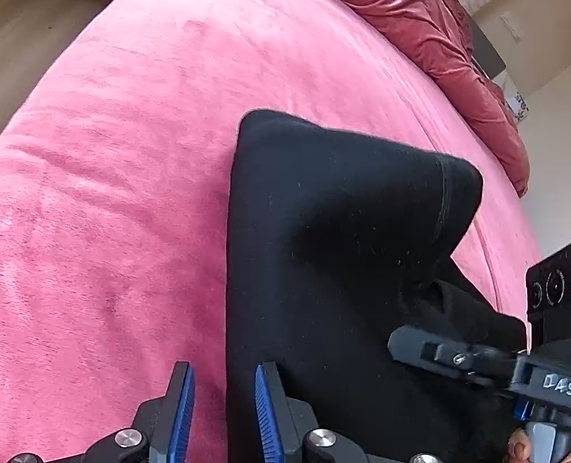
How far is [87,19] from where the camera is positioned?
0.90 m

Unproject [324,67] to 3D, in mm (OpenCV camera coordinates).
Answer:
(58, -213, 414)

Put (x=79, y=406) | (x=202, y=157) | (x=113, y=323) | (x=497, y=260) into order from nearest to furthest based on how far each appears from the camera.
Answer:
1. (x=79, y=406)
2. (x=113, y=323)
3. (x=202, y=157)
4. (x=497, y=260)

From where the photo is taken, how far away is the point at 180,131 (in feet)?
0.68

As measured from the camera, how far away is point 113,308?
0.421 ft

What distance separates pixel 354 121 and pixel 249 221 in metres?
0.26

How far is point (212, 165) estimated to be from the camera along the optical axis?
20.6 cm

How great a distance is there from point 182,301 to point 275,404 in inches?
3.05

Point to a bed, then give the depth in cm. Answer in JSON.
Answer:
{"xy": [97, 235], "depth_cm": 14.0}

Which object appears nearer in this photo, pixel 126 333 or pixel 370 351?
pixel 126 333

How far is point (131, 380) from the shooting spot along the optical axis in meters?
0.12

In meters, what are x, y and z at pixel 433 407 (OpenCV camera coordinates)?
(0.087, 0.093, 0.163)

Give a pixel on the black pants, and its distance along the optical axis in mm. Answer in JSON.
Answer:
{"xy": [334, 268], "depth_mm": 161}

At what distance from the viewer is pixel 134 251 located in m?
0.15

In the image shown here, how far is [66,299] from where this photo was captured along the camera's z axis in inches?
4.63

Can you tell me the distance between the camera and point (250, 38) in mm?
342

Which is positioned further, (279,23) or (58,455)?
(279,23)

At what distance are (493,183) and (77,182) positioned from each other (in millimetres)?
1057

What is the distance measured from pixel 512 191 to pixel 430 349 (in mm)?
1484
